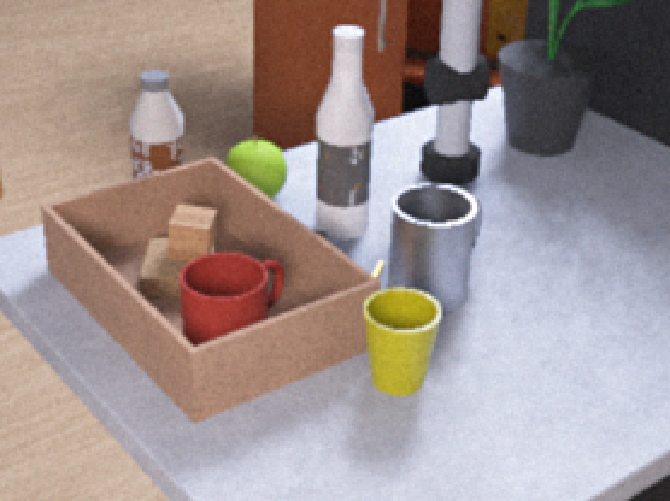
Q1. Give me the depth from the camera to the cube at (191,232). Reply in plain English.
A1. 1.21 m or so.

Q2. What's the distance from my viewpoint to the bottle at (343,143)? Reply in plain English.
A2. I'd estimate 1.27 m.

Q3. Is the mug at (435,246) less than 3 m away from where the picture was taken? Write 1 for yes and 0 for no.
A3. 1

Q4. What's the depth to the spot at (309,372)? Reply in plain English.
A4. Close to 1.12 m.

